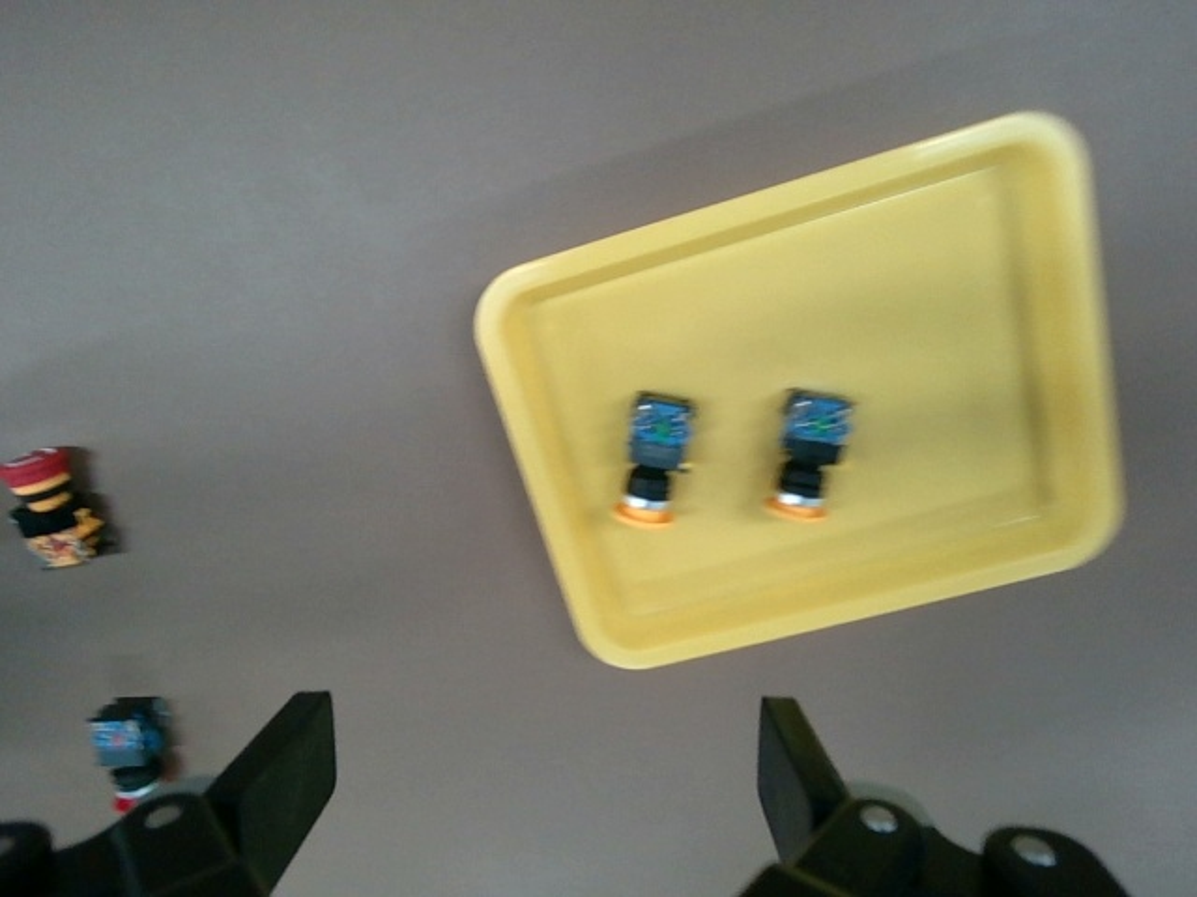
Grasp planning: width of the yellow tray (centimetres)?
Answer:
33.8
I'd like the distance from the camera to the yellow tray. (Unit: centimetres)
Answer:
41.7
